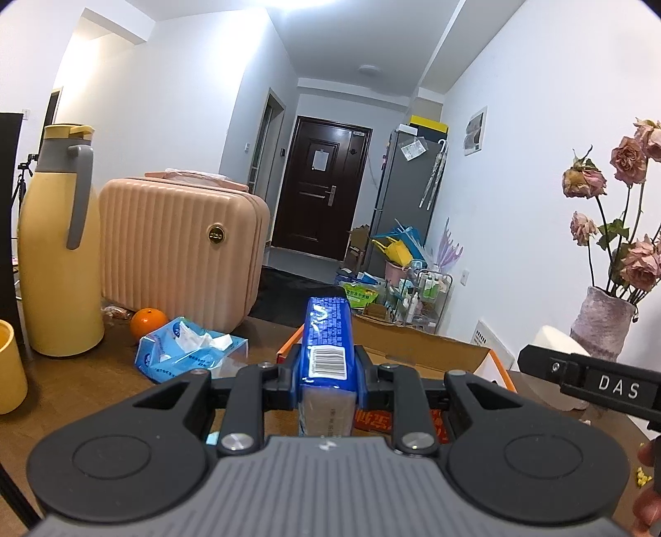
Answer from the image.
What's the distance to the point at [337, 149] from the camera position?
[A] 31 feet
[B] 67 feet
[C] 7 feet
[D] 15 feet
[D] 15 feet
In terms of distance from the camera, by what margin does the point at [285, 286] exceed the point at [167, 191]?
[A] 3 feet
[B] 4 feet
[A] 3 feet
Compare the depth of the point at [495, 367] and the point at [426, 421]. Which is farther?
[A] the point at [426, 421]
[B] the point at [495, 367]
[B] the point at [495, 367]
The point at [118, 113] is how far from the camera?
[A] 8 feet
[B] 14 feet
[A] 8 feet
